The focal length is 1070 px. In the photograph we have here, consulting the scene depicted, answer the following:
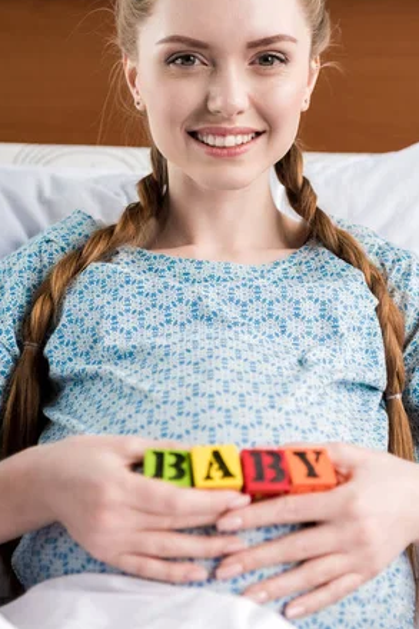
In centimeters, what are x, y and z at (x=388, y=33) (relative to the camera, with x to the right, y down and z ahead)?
(31, -49, 184)

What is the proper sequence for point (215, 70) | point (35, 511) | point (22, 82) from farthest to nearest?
point (22, 82)
point (215, 70)
point (35, 511)

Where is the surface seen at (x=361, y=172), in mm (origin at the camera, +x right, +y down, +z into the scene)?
(220, -206, 1546)

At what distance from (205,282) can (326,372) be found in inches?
6.8

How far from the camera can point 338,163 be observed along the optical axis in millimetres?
1582

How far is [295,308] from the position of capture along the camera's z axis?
115cm

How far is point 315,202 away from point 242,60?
0.23m

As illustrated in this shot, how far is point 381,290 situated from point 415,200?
34 cm

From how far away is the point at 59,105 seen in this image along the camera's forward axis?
1.92 m

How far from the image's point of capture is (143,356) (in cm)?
109

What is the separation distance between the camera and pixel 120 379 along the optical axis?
1068 millimetres

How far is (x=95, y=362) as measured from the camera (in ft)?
3.65

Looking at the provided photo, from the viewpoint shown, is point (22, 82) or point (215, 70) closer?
point (215, 70)

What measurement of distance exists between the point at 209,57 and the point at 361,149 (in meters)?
0.83

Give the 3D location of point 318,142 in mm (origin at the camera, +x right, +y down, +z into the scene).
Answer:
(195, -309, 1911)

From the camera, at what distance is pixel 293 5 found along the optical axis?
1.16 metres

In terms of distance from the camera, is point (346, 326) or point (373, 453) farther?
point (346, 326)

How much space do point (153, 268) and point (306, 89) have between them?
266 millimetres

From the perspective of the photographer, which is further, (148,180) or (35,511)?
(148,180)

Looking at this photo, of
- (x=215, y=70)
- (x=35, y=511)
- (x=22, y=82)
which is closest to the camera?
(x=35, y=511)

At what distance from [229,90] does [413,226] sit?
0.48m

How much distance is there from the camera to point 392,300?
3.98ft

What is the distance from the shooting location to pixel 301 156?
52.4 inches
